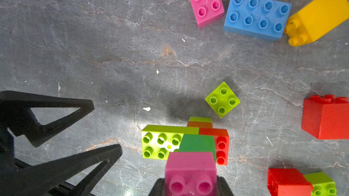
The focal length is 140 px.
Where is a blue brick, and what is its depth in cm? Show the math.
Position in the image: (256, 14)
Edge pixels: (227, 10), (286, 23)
Size in pixels = √((286 − 227)² + (23 − 10)²) = 60 px
Actual size ≈ 6.3 cm
Depth = focal length × actual size / size in pixels = 140 × 6.3 / 60 = 14.7 cm
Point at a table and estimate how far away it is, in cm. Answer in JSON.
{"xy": [80, 35], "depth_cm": 19.9}
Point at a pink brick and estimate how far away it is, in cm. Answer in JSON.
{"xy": [189, 165], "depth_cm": 8.7}
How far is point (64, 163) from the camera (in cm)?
10.5
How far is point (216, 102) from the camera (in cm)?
17.5
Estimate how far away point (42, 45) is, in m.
0.21
